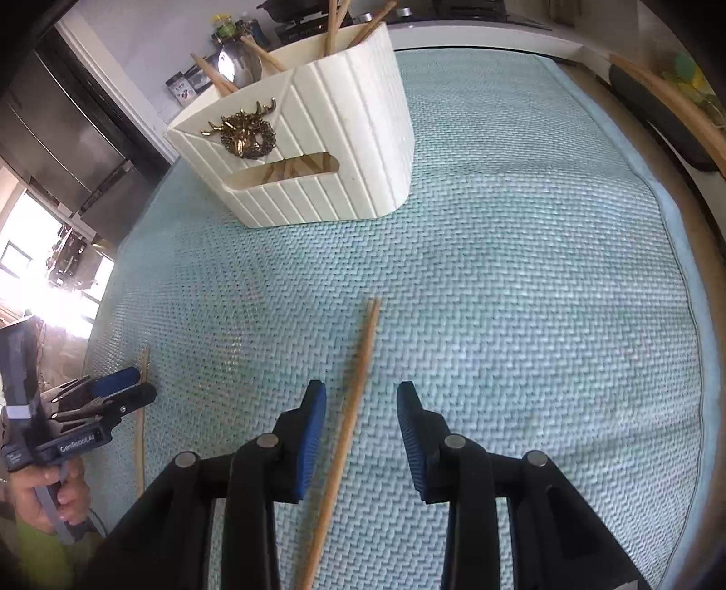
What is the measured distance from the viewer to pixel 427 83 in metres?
0.28

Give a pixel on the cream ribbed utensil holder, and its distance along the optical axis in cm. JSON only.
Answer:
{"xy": [344, 150], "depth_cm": 14.0}

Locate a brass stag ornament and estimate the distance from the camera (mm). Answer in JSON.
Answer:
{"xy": [242, 134], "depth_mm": 131}

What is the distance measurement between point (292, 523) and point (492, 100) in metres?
0.44

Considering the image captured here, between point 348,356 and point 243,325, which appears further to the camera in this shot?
point 243,325

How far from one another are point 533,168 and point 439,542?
27.6 centimetres

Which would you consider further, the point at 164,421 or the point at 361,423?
the point at 164,421

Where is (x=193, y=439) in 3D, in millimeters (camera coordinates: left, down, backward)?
(128, 98, -174)

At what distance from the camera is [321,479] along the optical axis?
0.14 m

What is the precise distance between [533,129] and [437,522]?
34.4 centimetres

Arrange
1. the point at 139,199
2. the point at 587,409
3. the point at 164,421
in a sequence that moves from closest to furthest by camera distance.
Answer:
1. the point at 587,409
2. the point at 164,421
3. the point at 139,199

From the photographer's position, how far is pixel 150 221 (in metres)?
0.35

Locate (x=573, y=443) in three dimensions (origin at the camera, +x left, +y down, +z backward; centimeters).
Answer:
(-11.8, 7.1, -10.7)

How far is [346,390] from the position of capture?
0.16m

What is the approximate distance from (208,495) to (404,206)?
8.16 inches

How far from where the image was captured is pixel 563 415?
11.6 centimetres

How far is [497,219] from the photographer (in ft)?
0.56

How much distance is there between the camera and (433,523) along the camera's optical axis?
0.375 feet

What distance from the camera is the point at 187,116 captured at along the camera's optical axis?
14.8cm

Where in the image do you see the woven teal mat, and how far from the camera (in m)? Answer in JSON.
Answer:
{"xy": [521, 295], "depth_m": 0.148}
